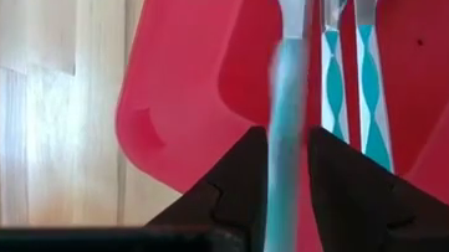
[INFO] distance, fingertips to the slim light-blue handle at (376, 137): 1.5 inches
